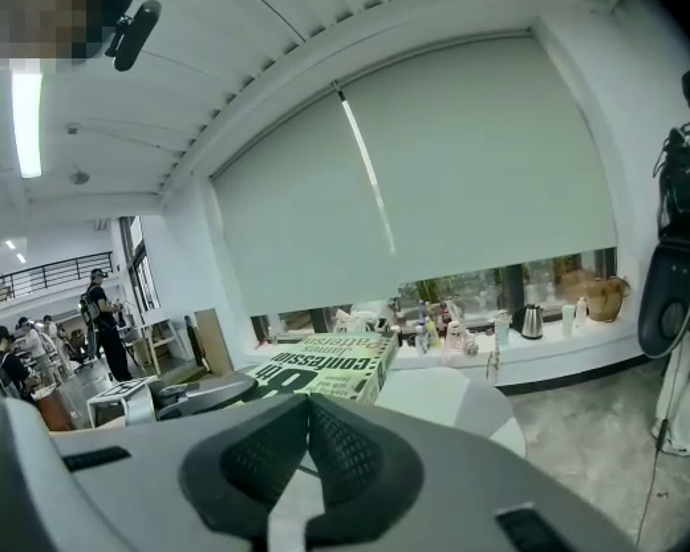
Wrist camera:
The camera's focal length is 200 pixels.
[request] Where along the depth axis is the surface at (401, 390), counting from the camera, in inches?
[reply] 35.9in
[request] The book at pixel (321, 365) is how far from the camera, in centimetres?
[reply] 23.6cm
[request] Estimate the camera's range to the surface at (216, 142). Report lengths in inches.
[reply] 62.6in
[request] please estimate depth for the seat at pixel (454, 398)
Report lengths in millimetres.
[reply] 767mm
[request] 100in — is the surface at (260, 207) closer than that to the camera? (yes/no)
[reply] Yes
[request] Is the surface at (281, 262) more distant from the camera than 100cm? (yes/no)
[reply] Yes
